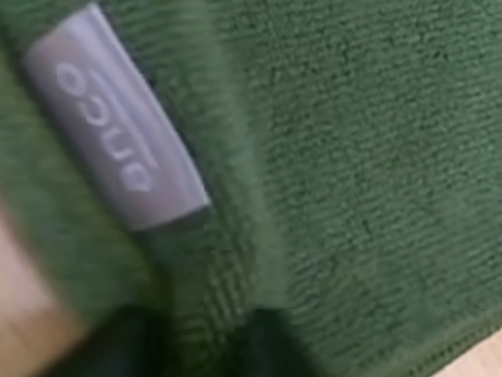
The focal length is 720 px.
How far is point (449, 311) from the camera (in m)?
0.147
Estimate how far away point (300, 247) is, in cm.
13.1
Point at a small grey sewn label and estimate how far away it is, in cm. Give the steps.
Pixel: (116, 116)
Edges: (55, 28), (176, 221)
Size in pixels = sqrt((176 - 55)**2 + (221 - 28)**2) = 228 px
Real size ~ 3.6 cm
Distance = focal length * real size / size in pixels = 720 * 3.6 / 228 = 11.4 cm
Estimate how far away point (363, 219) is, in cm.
13.9
